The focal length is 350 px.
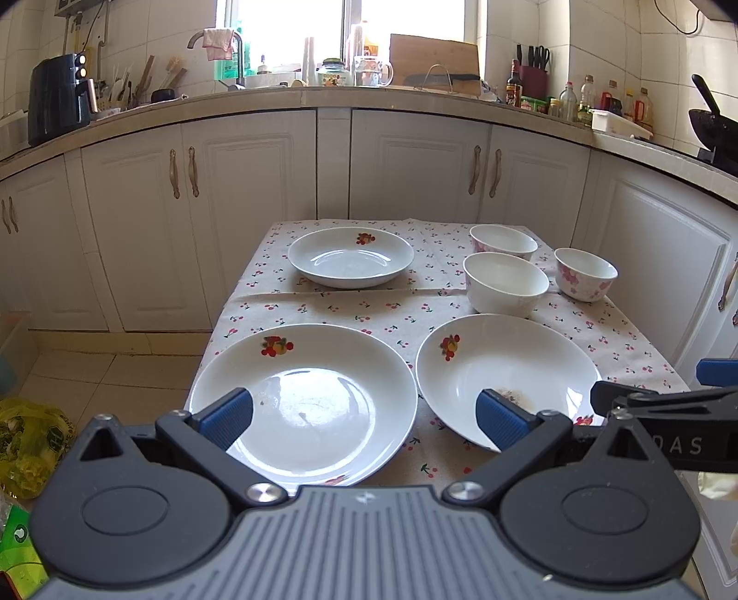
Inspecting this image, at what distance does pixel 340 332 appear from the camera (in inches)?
12.99

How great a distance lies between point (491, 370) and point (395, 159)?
2.292 ft

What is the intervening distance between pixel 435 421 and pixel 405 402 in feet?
0.127

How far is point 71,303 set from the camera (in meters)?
0.957

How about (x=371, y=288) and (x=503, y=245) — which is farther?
(x=503, y=245)

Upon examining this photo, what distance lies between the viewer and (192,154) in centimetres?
77.3

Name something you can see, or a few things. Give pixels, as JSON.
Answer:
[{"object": "yellow bag", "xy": [27, 438]}]

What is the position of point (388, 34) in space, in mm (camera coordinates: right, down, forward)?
(90, -1103, 1046)

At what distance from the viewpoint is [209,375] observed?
0.893 ft

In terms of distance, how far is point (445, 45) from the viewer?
3.340 feet

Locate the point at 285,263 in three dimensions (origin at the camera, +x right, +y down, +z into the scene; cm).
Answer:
(-12.5, -7.4, 52.4)

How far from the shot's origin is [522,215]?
0.958 metres

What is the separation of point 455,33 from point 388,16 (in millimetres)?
299

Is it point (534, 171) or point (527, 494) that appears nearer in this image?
point (527, 494)

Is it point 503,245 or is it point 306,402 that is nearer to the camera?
point 306,402

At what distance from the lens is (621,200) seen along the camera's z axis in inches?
29.55

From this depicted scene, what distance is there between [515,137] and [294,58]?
902mm

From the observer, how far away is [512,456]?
0.070 metres
